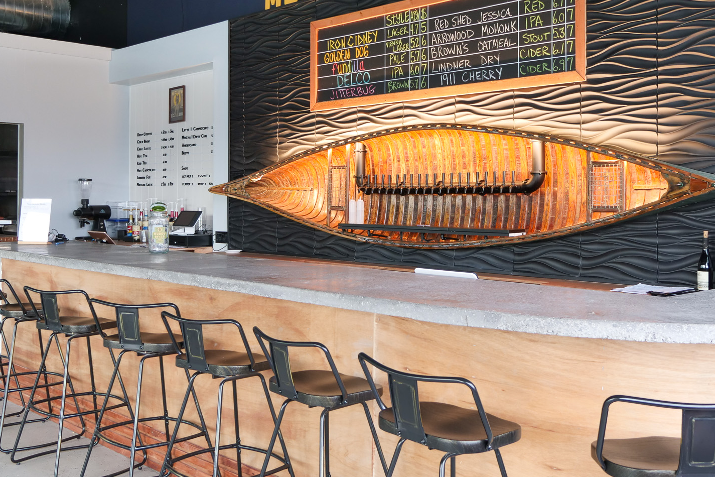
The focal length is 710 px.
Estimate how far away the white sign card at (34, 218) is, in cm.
525.8
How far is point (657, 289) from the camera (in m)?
3.406
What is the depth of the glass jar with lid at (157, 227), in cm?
439.1
